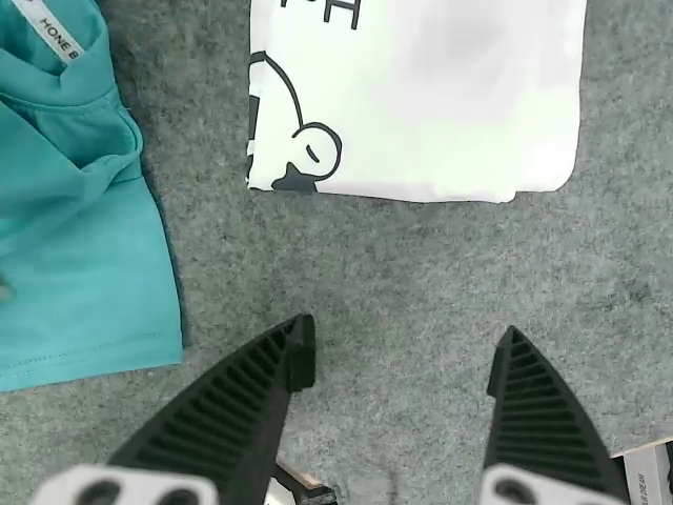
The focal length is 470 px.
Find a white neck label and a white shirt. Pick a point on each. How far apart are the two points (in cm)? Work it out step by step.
White neck label: pixel (57, 33), depth ~ 20.4 cm
White shirt: pixel (442, 96), depth ~ 22.7 cm
Gap in the image plane ~ 17.2 cm
Depth gap = 22.7 - 20.4 = 2.3 cm
Straight-line distance = sqrt(gap in the image plane**2 + depth gap**2) = sqrt(17.2**2 + 2.3**2) = 17.4 cm
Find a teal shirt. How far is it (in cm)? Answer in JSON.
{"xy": [73, 242], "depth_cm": 24.3}
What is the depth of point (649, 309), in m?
0.283
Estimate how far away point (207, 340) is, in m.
0.260
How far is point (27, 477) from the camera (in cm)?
26.7
